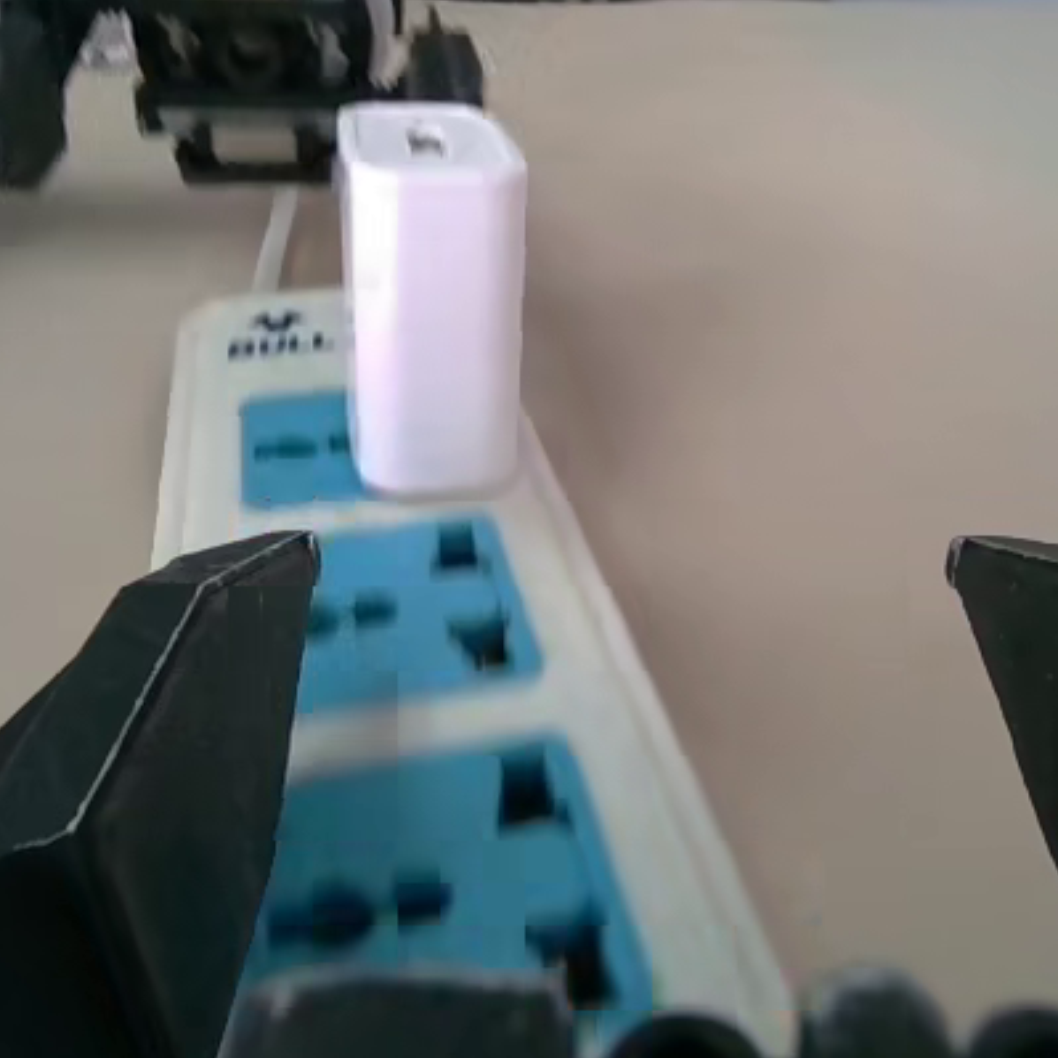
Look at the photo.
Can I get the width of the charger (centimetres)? 2.5
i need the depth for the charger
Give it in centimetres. 14.9
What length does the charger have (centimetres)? 6.2
